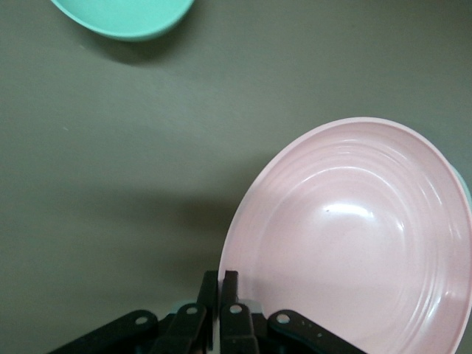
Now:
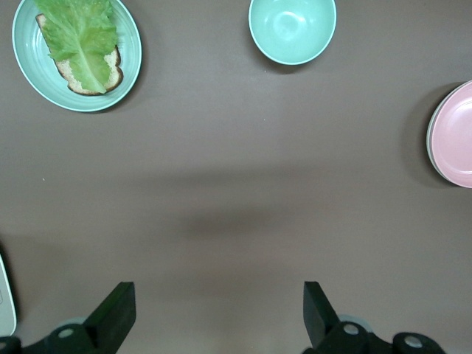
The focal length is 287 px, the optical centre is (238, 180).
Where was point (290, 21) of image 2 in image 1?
out of view
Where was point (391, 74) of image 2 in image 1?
[291, 112]
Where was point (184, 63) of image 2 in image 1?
out of view
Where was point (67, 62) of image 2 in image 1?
out of view
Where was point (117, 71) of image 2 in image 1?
out of view
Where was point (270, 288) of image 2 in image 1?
out of view
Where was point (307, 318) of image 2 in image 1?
on the gripper
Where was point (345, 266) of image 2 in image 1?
out of view
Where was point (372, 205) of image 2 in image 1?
hidden
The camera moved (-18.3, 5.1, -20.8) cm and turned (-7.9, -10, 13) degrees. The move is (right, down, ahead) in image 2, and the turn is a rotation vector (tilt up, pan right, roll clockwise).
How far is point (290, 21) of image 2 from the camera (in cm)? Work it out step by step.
In image 1: out of view, so can't triangulate
Depth ≈ 47.1 cm
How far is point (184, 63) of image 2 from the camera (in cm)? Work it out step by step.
In image 1: out of view, so can't triangulate
Depth ≈ 48.8 cm
